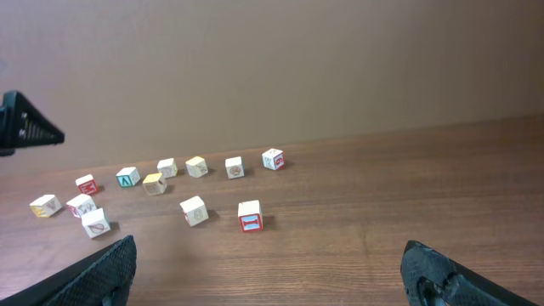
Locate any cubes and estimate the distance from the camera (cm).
(250,216), 37.5 centimetres

